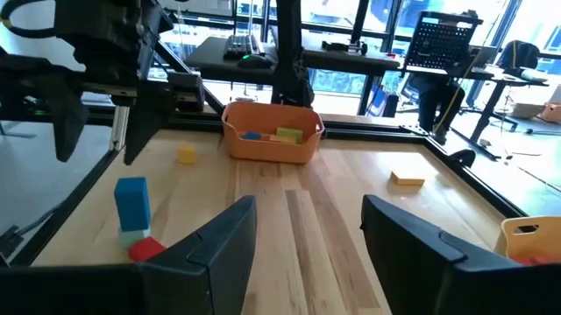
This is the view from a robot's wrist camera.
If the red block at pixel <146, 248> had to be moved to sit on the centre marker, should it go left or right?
Right
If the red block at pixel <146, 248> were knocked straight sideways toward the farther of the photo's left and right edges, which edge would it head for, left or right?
Right
